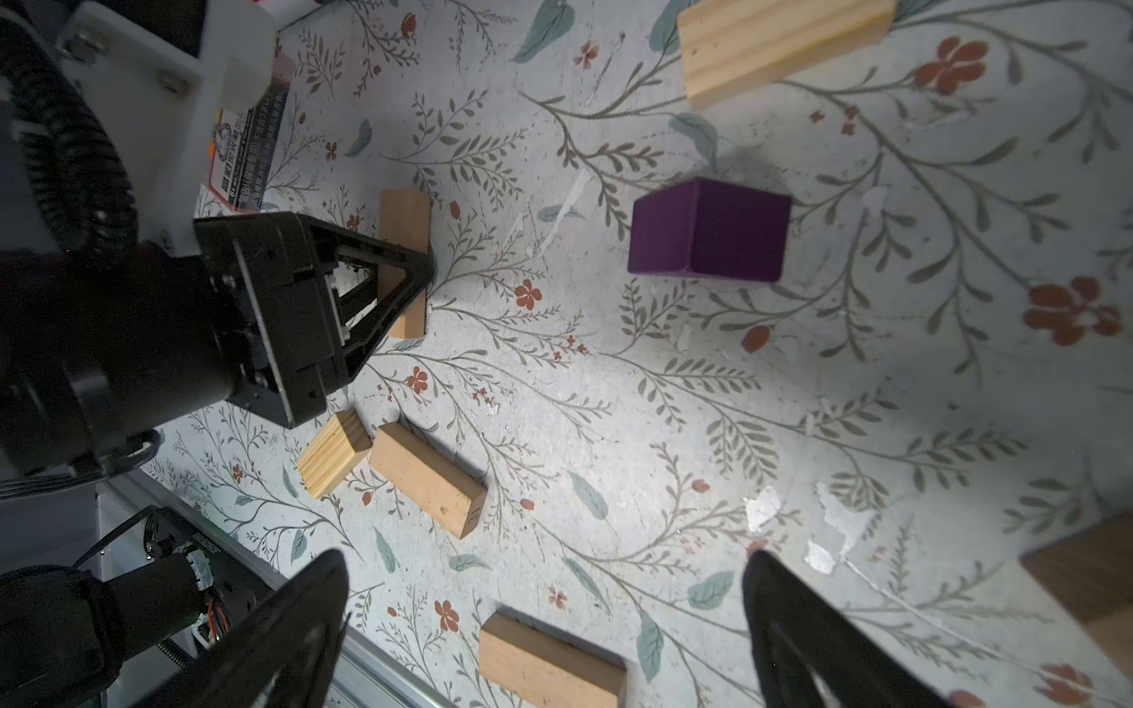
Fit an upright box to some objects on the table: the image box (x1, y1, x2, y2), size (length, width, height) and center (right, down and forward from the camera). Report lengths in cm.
- purple cube: [628, 178, 791, 282]; [5.4, 3.0, 3.0]; [4.9, -4.1, 14.6] cm

